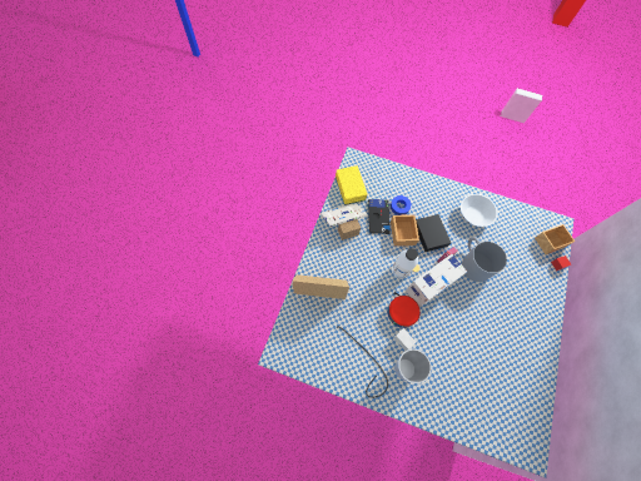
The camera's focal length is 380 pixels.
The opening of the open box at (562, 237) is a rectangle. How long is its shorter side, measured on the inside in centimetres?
5
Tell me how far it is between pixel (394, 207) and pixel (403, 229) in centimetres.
8
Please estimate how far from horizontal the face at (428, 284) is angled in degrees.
1
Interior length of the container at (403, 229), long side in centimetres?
7
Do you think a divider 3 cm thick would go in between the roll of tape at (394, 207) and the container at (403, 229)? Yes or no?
No.
